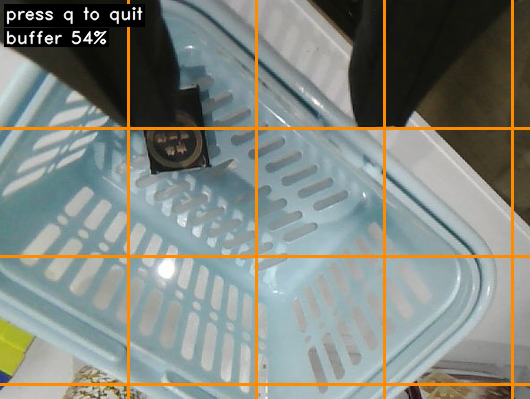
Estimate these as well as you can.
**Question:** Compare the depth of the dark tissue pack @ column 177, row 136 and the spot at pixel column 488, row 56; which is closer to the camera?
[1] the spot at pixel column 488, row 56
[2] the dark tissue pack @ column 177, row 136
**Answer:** [2]

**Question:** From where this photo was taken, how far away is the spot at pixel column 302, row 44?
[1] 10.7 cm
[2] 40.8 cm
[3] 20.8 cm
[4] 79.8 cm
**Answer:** [2]

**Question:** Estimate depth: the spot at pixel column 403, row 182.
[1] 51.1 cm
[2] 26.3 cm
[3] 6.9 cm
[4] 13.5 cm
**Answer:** [2]

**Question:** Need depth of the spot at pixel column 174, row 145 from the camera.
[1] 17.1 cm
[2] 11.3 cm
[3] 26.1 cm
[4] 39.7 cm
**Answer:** [4]

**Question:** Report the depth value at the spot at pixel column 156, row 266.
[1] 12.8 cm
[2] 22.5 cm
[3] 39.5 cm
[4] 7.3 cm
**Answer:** [3]

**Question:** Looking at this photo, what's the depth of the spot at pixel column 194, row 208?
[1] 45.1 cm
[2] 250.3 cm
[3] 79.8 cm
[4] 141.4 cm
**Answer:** [1]

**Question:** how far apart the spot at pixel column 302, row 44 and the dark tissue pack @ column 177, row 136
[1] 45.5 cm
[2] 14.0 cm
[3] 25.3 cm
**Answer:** [2]

